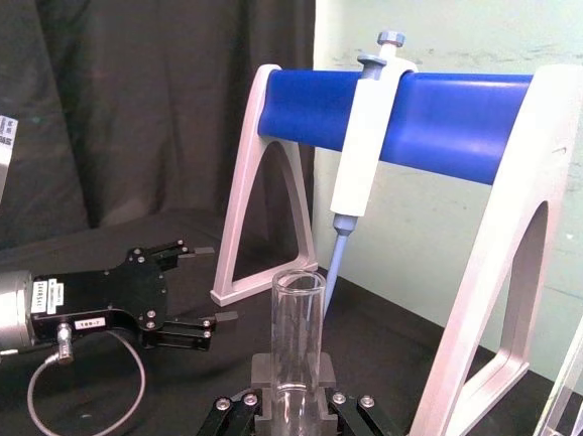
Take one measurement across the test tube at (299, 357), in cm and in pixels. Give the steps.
True span ≈ 1.7 cm
Edges: (272, 357), (319, 358)
Span in the image = sqrt((319 - 272)^2 + (358 - 357)^2) = 47 px
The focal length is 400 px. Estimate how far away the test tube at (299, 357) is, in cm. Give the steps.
Depth = focal length * true span / span in the image = 400 * 1.7 / 47 = 14.5 cm
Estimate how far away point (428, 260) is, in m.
0.786
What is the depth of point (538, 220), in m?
0.277
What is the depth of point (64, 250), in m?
0.631
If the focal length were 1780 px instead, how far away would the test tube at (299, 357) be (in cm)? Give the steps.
Depth = focal length * true span / span in the image = 1780 * 1.7 / 47 = 64.4 cm
